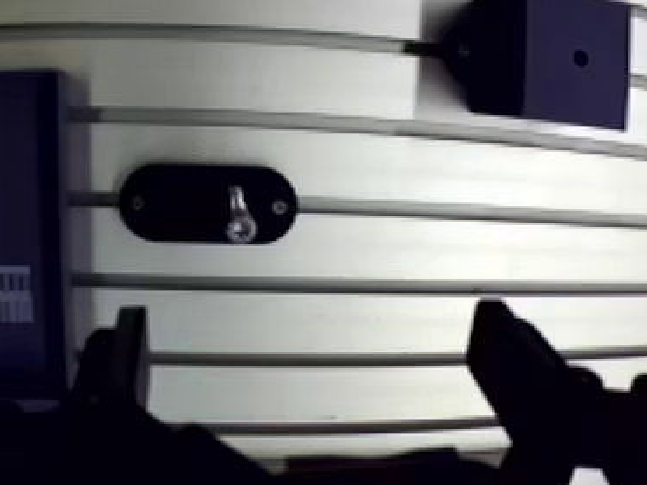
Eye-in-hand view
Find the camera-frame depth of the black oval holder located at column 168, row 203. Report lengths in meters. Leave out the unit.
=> 0.377
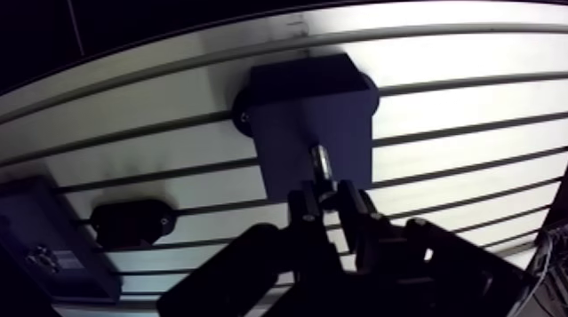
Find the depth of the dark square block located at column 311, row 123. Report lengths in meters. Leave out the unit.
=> 0.205
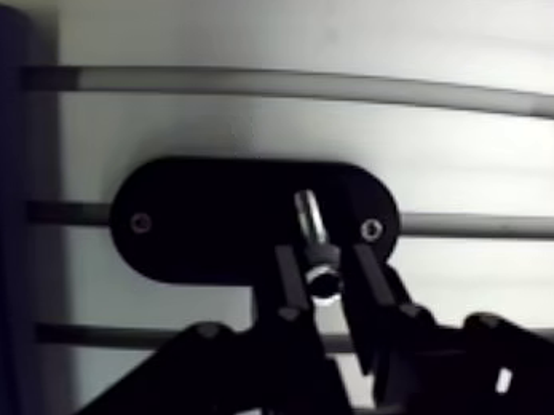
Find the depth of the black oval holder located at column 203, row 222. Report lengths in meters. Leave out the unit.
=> 0.214
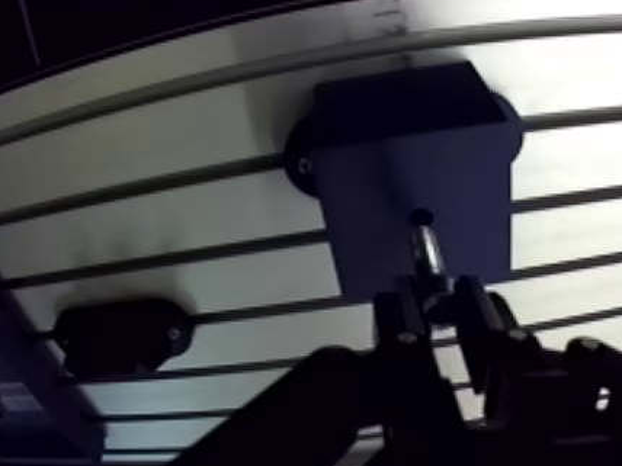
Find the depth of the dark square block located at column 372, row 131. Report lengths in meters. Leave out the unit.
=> 0.205
